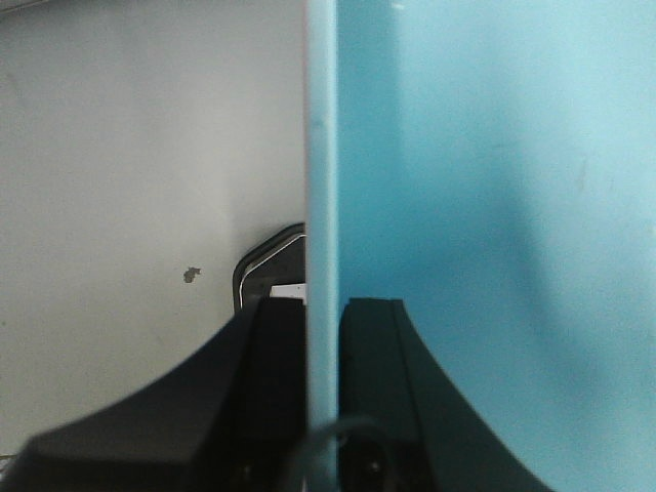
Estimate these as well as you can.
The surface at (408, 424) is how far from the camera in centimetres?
7.4 cm
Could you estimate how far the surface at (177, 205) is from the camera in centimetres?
98.8 cm
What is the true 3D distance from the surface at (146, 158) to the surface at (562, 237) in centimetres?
91.2 cm
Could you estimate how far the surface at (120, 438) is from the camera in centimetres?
6.1 cm
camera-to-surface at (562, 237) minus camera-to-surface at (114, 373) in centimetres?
-84.1 cm
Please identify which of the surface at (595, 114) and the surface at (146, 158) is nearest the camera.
the surface at (595, 114)
